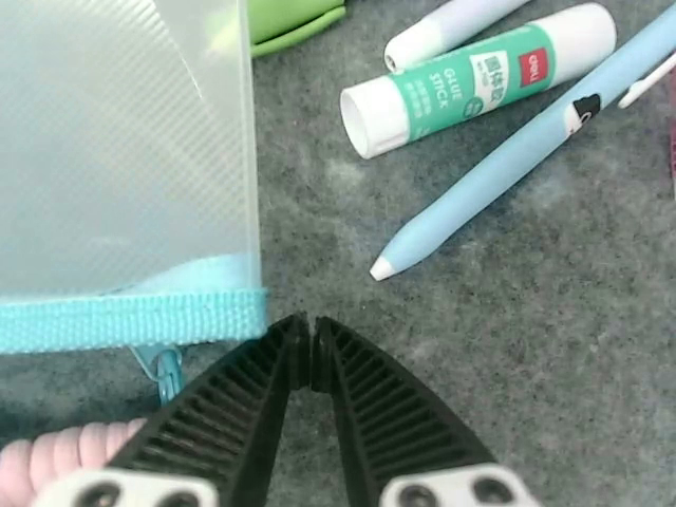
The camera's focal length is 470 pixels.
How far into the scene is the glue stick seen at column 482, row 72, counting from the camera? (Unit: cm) Its depth is about 14.6 cm.
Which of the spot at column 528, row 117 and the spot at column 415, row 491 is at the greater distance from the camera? That's the spot at column 528, row 117.
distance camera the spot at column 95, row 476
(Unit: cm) 7.4 cm from the camera.
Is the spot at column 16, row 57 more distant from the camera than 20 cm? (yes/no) No.
